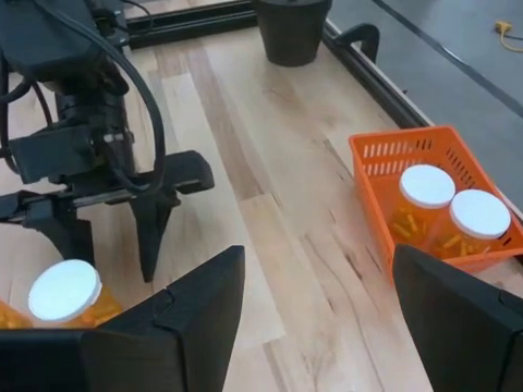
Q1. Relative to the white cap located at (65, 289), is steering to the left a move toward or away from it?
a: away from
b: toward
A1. b

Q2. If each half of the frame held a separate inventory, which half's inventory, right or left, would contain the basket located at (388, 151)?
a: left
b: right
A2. b

